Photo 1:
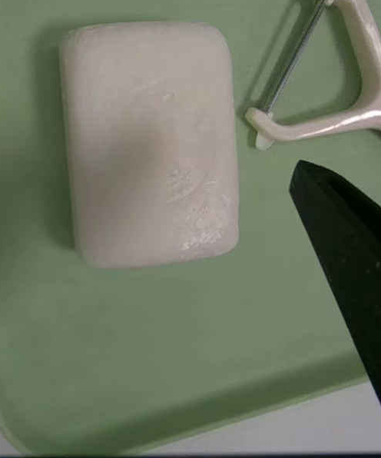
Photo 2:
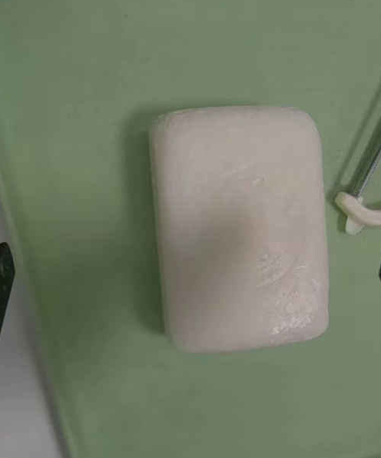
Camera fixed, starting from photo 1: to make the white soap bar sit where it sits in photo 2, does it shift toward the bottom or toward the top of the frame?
toward the bottom
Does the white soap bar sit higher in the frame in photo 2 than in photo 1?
no
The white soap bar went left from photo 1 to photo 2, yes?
no
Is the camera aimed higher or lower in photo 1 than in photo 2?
lower
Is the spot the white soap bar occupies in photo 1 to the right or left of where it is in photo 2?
left
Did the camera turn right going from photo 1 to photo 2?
no
